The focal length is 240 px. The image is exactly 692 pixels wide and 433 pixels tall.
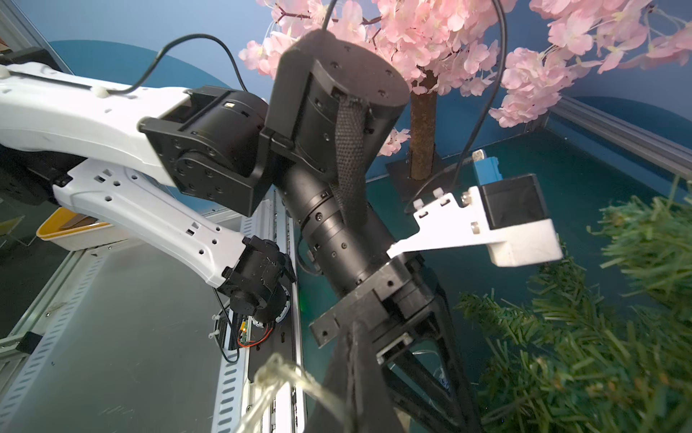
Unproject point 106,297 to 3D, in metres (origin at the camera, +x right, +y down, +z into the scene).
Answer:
(-0.519, 0.187, 0.525)

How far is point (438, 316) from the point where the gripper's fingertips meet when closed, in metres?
0.072

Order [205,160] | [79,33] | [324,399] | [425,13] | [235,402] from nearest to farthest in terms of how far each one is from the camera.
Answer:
[324,399], [205,160], [425,13], [235,402], [79,33]

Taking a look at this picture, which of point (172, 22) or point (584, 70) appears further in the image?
point (172, 22)

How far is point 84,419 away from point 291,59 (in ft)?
1.897

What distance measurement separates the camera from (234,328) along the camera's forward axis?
42.8cm

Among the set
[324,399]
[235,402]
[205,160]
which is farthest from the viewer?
[235,402]

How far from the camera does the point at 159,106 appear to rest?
0.189m

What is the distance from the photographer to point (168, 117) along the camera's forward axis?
0.185 m

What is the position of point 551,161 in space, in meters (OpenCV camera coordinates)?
(0.502, -0.099, 0.592)

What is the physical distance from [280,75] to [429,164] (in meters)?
0.498

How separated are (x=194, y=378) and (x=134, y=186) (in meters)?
0.295

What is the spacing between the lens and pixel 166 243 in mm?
296

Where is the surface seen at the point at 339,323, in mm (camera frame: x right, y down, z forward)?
(-4, 67, 147)

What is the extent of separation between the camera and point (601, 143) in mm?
542

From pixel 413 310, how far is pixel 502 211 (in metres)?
0.075

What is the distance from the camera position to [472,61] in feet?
1.203

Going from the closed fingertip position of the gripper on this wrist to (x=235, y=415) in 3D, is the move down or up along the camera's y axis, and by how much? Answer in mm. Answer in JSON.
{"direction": "down", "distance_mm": 228}

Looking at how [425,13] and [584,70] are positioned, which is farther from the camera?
[425,13]

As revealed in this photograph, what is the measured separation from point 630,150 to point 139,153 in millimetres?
782

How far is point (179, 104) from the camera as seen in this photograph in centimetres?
19.0

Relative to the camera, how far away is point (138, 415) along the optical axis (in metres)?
0.362

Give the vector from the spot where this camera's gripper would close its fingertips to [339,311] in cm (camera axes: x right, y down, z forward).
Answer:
(-0.5, 1.0, 5.3)

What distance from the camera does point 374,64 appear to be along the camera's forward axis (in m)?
0.152

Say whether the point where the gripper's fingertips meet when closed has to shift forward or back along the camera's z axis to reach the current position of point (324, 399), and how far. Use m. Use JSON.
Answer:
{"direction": "back", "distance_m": 0.034}

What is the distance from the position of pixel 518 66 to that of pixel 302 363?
0.478 meters

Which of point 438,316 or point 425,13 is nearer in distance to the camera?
point 438,316
